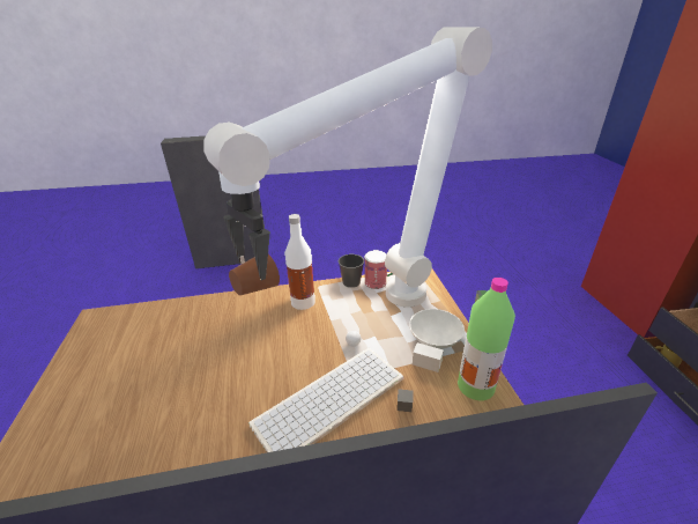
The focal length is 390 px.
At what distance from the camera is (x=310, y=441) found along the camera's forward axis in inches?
32.20

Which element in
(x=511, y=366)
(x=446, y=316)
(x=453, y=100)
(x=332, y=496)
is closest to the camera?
(x=332, y=496)

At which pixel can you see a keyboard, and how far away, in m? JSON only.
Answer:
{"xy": [325, 403], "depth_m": 0.898}

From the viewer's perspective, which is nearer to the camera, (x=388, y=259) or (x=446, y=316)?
(x=446, y=316)

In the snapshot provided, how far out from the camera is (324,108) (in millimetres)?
791

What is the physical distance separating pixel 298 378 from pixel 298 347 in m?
0.110

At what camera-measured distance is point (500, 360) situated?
2.789 feet

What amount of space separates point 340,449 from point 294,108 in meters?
0.625

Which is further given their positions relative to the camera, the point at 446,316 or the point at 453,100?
the point at 446,316

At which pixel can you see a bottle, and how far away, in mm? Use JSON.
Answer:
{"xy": [299, 267], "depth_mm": 1127}

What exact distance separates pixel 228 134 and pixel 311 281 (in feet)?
1.832

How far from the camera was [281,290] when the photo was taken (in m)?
1.295

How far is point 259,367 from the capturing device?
1014mm

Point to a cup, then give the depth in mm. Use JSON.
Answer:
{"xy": [251, 277], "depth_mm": 882}

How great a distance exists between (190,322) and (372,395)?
60.7 centimetres

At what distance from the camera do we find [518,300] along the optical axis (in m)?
2.312

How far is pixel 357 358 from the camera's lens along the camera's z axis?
1010 mm

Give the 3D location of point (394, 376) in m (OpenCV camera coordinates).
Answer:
(0.113, 0.282, 0.956)

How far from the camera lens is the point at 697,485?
1392 mm

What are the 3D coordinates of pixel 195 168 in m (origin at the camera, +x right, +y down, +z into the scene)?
(-0.912, -0.557, 2.321)
